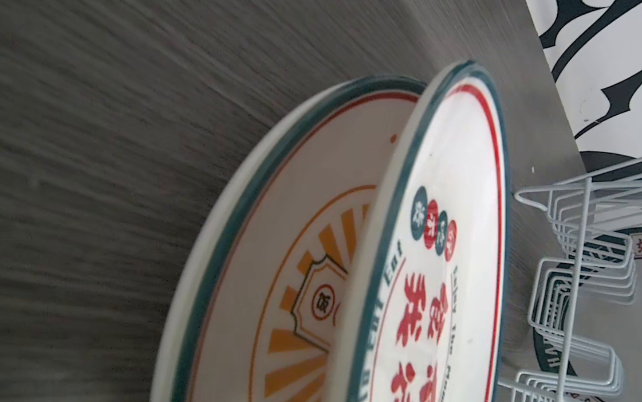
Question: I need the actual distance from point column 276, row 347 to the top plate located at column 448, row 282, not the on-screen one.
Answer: 88 mm

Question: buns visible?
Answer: no

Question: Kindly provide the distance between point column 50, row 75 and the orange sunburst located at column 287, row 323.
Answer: 90 mm

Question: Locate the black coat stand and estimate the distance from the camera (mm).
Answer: I can't find the black coat stand in this picture.

